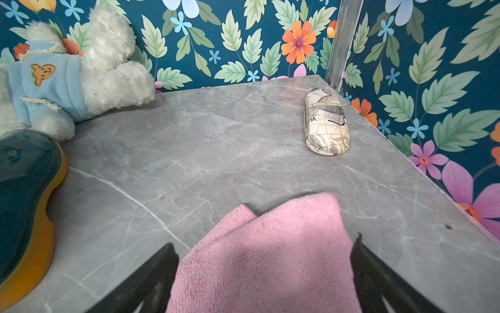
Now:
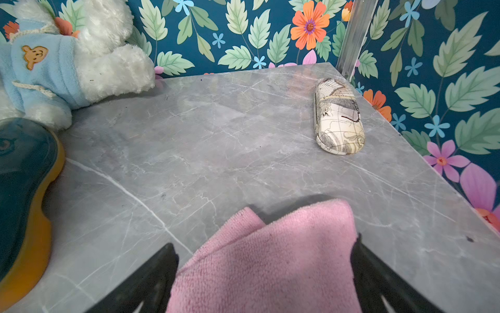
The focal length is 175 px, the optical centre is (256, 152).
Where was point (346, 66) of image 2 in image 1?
[334, 77]
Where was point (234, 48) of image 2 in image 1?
[229, 63]
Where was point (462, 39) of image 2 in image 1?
[431, 50]
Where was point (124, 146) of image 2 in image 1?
[125, 154]
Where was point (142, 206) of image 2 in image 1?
[142, 208]
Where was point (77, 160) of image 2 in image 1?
[80, 168]
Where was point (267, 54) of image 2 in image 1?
[260, 68]
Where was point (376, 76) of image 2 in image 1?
[361, 85]
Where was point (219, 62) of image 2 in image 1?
[216, 76]
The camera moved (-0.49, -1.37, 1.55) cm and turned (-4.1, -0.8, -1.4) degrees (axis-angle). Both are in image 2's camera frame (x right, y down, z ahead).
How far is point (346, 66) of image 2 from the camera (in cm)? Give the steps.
In image 1: (334, 77)
Lens distortion: small, but non-square pixels can throw off triangulation
Estimated depth ~ 39.1 cm
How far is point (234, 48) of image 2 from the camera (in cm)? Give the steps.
In image 1: (229, 63)
Lens distortion: small, but non-square pixels can throw off triangulation
Estimated depth ~ 37.1 cm
